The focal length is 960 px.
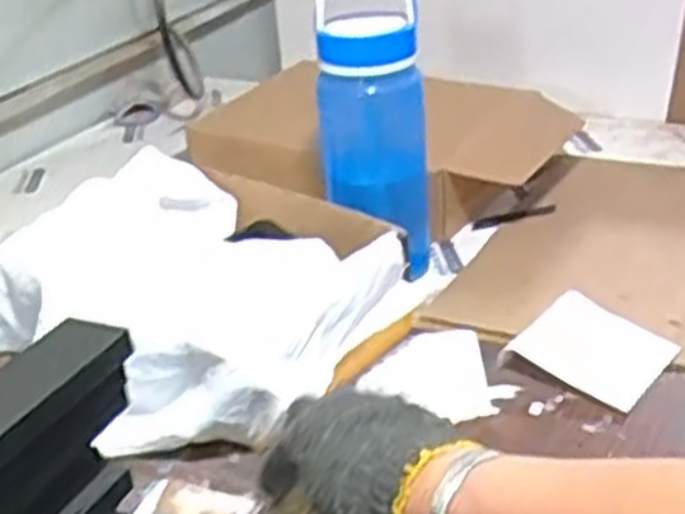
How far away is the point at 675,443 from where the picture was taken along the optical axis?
723 millimetres

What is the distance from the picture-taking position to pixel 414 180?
966 mm

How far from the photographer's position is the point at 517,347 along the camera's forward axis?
79.1 cm

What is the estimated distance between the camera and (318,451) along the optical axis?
1.658 ft

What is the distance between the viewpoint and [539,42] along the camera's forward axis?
1.469 metres

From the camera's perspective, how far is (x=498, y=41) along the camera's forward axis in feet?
4.911

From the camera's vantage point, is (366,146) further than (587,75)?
No

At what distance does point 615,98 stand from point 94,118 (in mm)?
809

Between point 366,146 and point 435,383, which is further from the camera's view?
point 366,146

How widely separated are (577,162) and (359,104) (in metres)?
0.466

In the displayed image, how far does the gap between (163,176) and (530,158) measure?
0.577 m

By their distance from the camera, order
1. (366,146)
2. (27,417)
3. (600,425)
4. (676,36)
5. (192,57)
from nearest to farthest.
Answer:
(27,417), (600,425), (366,146), (676,36), (192,57)

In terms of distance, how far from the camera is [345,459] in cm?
49.1

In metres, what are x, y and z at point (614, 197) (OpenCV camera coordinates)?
(0.321, -0.070, 1.138)

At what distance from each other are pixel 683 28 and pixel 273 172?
2.155ft

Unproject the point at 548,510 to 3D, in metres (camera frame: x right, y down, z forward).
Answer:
(0.084, 0.104, 0.394)

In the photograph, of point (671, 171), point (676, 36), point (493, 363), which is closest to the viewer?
point (493, 363)

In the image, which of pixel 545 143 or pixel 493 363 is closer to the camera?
pixel 493 363

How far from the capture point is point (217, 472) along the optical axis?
0.724 metres

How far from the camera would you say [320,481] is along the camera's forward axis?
0.500m

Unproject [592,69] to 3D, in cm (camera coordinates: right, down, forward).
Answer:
(38.3, -28.7, 147.5)

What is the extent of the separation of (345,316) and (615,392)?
22.7 cm

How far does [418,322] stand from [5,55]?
0.796 meters
